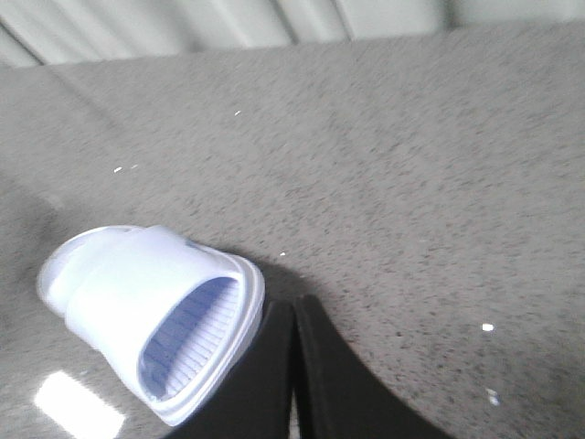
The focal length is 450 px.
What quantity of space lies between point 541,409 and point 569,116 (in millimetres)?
196

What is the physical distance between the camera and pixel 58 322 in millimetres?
432

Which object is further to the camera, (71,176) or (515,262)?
(71,176)

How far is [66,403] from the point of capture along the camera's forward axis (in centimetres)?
37.1

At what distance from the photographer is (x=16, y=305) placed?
47.5cm

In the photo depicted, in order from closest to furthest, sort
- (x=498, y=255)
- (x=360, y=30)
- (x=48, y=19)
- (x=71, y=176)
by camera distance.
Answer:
(x=498, y=255), (x=360, y=30), (x=71, y=176), (x=48, y=19)

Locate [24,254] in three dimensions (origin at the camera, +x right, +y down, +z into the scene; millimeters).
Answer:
(-315, 52, 523)

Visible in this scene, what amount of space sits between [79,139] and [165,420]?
48.8 centimetres

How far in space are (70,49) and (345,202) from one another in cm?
61.7

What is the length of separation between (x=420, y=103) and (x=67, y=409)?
0.39 metres

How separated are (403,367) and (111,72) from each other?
0.63m

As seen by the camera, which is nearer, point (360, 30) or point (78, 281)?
point (78, 281)

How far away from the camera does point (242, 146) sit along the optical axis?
455 mm

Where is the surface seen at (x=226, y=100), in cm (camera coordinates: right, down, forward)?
(-8.0, -12.6, 51.4)

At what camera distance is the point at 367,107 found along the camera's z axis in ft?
1.33

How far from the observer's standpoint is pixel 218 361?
9.25 inches

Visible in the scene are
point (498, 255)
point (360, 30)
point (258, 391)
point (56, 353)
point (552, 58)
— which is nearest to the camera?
point (258, 391)

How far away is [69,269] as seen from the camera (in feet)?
1.23

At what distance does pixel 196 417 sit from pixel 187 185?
409mm

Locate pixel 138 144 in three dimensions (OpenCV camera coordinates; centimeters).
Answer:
(-19.1, -7.9, 54.5)

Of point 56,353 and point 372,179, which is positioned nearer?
point 372,179

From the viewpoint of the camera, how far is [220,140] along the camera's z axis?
478 mm

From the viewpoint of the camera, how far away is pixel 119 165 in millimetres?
540
